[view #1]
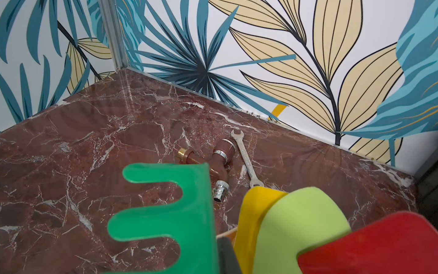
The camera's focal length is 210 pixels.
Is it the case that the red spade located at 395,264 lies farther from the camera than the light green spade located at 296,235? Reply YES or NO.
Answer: NO
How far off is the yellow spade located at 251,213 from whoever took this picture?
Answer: 17.9 cm
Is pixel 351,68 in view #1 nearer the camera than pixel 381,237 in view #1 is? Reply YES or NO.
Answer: NO
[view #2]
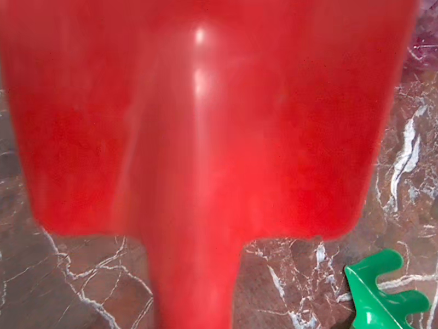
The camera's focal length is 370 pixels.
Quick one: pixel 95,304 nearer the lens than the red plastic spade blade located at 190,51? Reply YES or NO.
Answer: NO
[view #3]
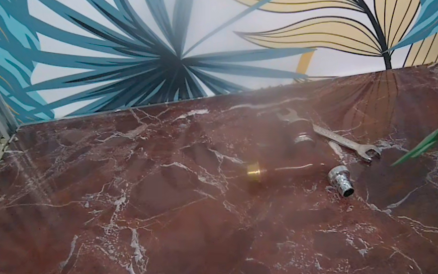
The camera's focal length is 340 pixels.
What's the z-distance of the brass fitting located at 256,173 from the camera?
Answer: 37.9 cm
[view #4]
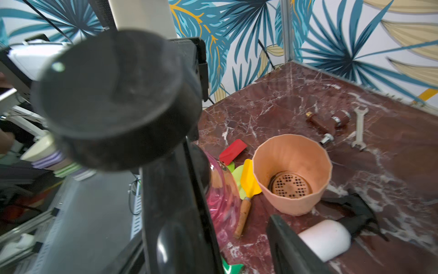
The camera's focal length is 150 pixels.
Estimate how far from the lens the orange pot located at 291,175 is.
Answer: 37.9 cm
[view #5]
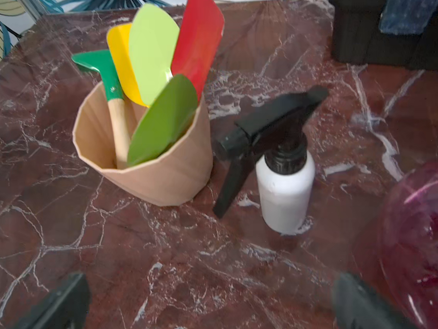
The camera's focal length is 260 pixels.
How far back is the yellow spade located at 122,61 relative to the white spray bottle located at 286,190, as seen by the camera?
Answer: 7.1 cm
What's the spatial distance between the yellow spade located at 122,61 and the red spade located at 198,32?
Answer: 10.7 cm
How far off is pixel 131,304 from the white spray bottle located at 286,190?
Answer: 20.8 cm
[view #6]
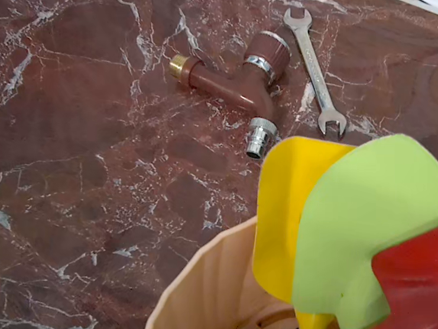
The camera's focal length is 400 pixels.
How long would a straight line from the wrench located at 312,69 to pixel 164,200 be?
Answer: 17.4 cm
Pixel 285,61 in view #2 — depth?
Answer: 6.3 cm
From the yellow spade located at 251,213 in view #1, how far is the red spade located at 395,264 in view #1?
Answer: 9.5 cm
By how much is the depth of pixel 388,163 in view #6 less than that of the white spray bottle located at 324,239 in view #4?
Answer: 12.0 cm
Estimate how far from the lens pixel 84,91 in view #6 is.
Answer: 39.3 cm
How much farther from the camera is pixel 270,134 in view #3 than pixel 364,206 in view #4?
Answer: 17.5 cm
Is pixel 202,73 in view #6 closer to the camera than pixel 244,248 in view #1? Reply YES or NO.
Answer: NO
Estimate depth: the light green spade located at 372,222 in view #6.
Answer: 16.1 cm
